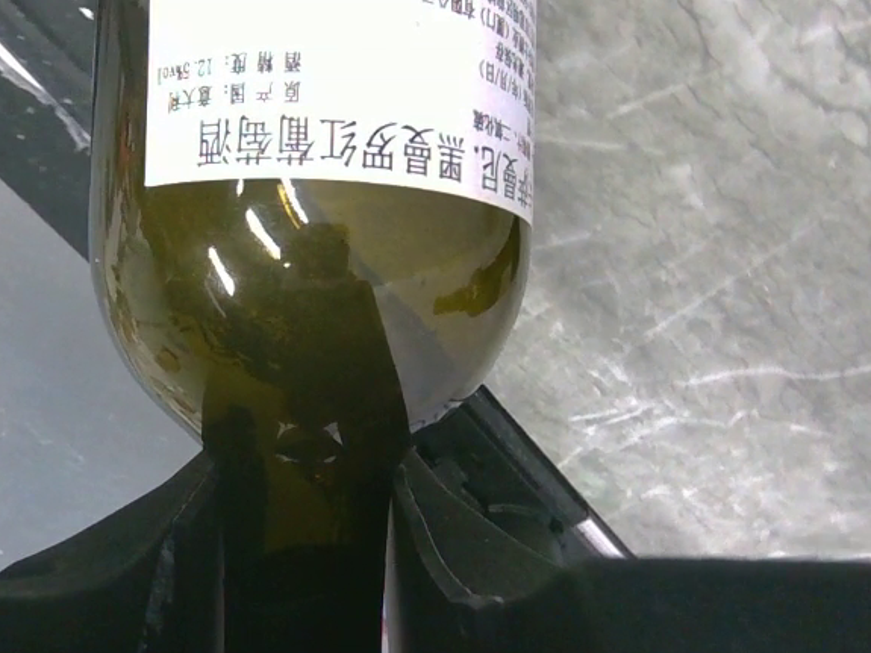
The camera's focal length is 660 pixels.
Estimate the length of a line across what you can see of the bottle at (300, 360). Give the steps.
Real span ≈ 6.1 cm
Endpoints: (126, 360), (493, 360)
Apparent span = 493 - 126 = 367 px
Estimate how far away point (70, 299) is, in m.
0.369
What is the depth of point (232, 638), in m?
0.114
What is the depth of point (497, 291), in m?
0.103
